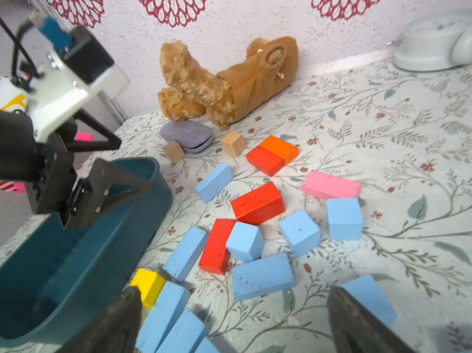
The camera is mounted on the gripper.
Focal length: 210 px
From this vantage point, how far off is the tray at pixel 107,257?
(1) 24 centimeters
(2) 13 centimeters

1

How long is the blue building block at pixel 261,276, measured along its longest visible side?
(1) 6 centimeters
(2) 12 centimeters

1

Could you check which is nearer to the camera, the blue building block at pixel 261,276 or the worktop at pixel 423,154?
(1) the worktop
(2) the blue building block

2

